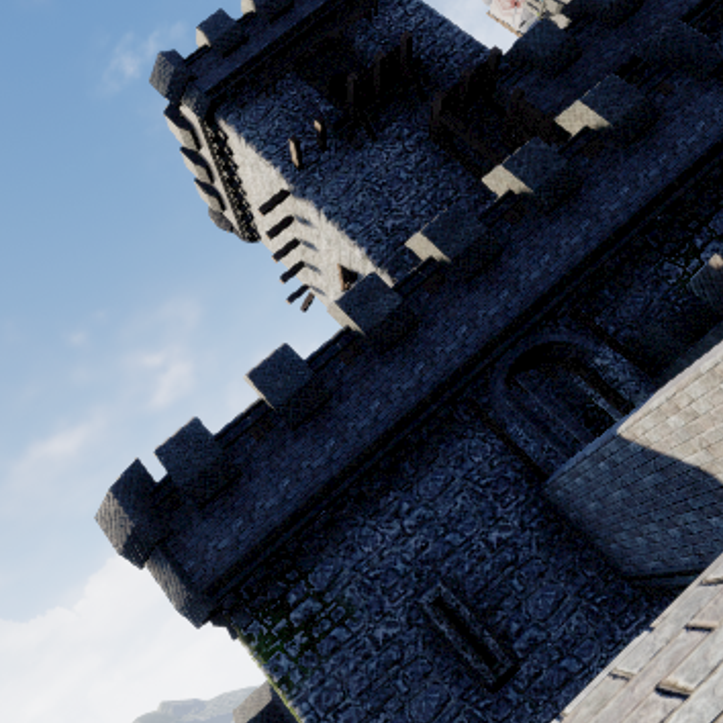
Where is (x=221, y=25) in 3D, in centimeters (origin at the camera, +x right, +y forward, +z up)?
(-587, 2666, 1389)

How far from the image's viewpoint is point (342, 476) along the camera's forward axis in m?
16.0

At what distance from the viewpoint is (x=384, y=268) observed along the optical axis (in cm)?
2372

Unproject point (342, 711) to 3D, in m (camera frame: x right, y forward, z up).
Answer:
(-0.50, 14.66, -7.88)

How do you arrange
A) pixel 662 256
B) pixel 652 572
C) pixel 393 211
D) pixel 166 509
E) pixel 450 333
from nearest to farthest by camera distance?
1. pixel 652 572
2. pixel 166 509
3. pixel 450 333
4. pixel 662 256
5. pixel 393 211

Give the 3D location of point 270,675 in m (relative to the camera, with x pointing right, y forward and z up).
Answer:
(-2.18, 15.08, -7.33)

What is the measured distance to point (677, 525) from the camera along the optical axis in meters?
11.4

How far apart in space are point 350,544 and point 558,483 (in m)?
5.05

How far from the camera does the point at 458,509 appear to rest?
16171mm

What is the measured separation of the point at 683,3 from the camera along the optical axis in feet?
79.7

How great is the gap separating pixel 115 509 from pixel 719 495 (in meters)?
12.6

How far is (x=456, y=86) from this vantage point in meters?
24.0

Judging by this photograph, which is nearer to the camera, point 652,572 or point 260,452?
point 652,572

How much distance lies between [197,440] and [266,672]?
5.75m

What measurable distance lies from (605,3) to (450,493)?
60.4 feet

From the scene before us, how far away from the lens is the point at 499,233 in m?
18.2

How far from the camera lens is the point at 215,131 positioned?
27.0 m

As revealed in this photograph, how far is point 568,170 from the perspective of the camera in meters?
18.3

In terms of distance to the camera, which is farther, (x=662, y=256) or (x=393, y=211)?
(x=393, y=211)

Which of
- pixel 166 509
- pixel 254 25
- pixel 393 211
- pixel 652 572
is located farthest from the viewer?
pixel 254 25

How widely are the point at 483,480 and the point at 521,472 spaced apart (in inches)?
37.8

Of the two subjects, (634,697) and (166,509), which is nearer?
(634,697)

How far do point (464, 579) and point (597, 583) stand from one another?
9.71 ft
